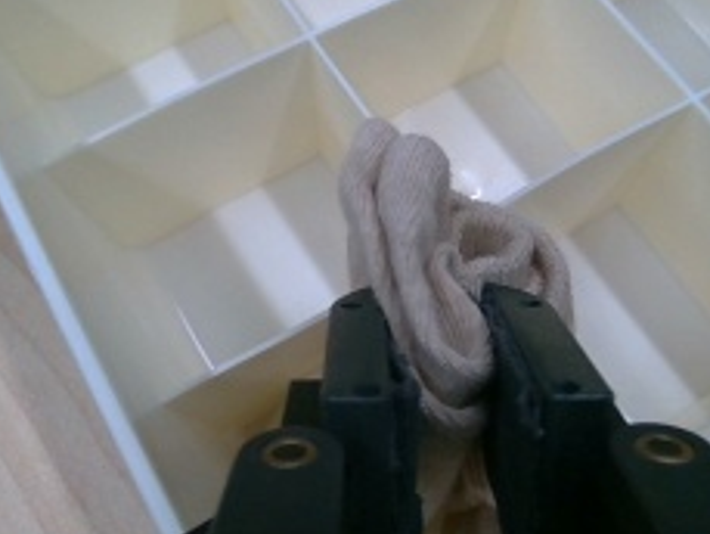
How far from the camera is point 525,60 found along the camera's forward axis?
0.636 feet

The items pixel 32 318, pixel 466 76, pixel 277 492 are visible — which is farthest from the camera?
pixel 466 76

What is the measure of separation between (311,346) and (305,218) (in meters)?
0.06

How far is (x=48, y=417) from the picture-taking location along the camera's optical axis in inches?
6.73

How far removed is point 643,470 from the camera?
2.47 inches

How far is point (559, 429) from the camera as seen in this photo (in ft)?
0.23

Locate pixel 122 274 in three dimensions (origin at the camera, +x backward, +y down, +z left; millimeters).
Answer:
(-164, 2, 56)

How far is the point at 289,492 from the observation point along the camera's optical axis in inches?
2.44

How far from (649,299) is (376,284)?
0.11 meters

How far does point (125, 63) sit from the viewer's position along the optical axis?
206mm

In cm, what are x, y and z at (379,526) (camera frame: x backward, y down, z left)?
(-7.4, 2.9, -0.3)

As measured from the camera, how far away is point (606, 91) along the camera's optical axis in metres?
0.17

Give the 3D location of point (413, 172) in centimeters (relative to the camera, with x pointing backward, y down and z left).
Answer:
(-10.1, -1.4, -0.9)

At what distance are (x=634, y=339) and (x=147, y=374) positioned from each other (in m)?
0.12

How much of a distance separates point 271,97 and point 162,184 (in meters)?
0.03

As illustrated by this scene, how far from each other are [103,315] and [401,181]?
58 mm

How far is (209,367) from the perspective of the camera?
172 millimetres

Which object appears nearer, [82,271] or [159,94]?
[82,271]

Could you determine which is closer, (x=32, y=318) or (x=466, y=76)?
(x=32, y=318)

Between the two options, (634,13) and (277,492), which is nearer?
(277,492)

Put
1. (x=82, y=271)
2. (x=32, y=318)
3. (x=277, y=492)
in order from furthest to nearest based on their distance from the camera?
1. (x=32, y=318)
2. (x=82, y=271)
3. (x=277, y=492)

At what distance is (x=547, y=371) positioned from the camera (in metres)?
0.07

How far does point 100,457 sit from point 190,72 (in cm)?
11.4
